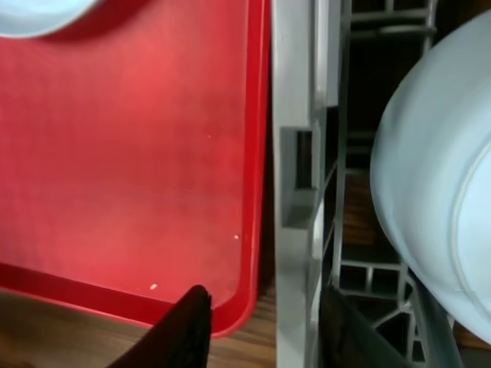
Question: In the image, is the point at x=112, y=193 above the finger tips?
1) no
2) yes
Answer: 2)

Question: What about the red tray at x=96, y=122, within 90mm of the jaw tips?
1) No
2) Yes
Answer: 1)

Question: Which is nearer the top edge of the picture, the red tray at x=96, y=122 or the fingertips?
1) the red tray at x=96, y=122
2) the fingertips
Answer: 1)

